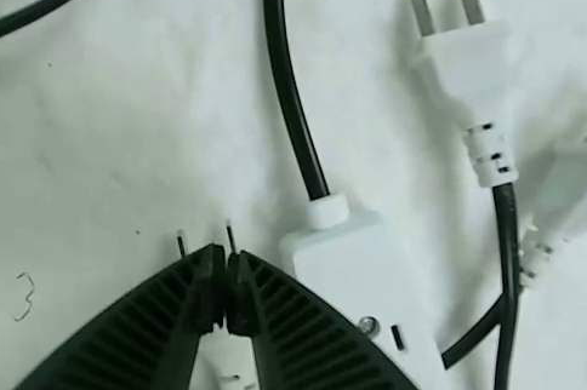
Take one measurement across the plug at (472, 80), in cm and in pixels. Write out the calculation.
Actual span: about 2.1 cm
Opposite edges: (425, 83), (509, 78)
Span in the image = sqrt((509 - 425)^2 + (83 - 78)^2) = 84 px
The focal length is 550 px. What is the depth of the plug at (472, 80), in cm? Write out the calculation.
Distance = focal length * actual span / span in the image = 550 * 2.1 / 84 = 13.8 cm
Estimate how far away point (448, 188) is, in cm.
15.2
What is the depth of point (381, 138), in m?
0.149
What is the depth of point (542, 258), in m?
0.147
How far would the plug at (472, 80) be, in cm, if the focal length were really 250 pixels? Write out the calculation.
Distance = focal length * actual span / span in the image = 250 * 2.1 / 84 = 6.2 cm
